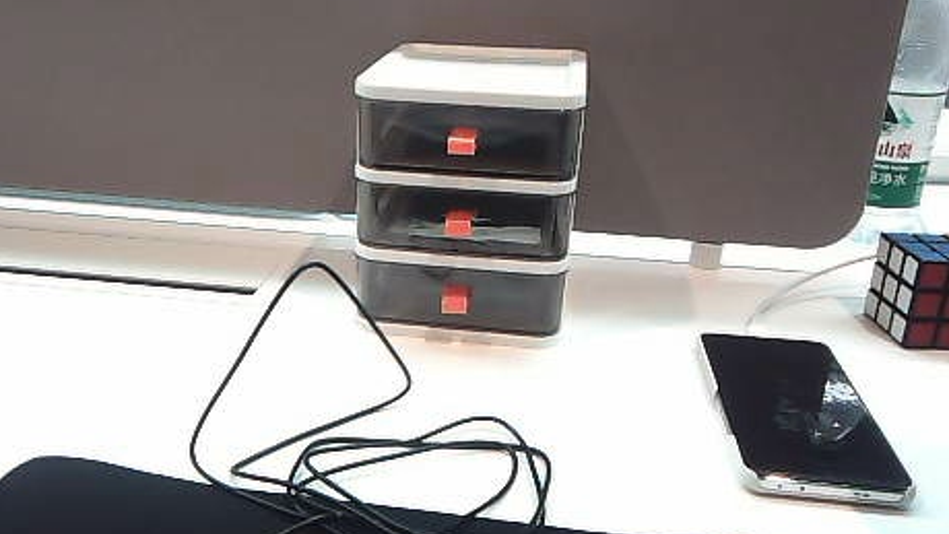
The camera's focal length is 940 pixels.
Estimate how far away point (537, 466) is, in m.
0.450
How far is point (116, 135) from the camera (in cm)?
74.8
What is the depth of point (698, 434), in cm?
48.3
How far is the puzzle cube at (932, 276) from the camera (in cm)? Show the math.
Real span ≈ 7.0 cm
Opposite edges: (932, 236), (932, 349)
Apparent span = 349 − 236 = 113 px
Depth = focal length × real span / apparent span = 940 × 7.0 / 113 = 58.2 cm
